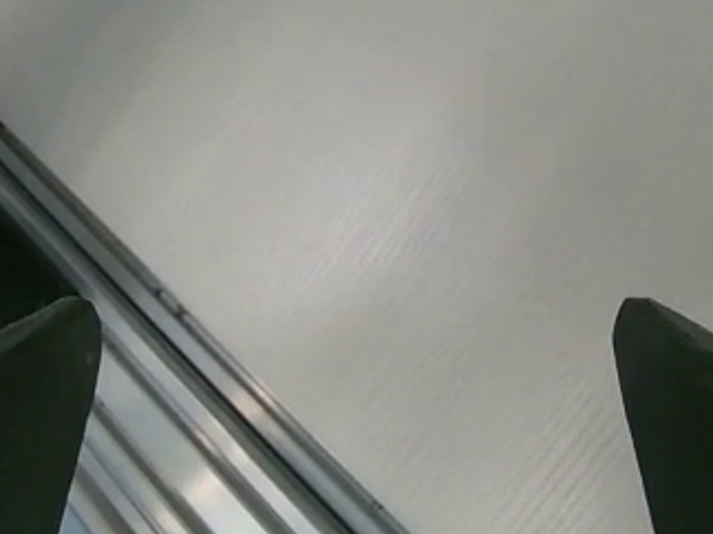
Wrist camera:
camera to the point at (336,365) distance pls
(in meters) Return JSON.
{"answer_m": 0.41}
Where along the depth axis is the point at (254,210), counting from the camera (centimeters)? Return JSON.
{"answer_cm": 45}
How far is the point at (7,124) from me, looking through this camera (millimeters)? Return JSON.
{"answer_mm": 545}
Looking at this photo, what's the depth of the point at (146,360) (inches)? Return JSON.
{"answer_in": 18}
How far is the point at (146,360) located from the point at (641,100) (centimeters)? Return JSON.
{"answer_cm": 28}
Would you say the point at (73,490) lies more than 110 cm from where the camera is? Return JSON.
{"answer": false}
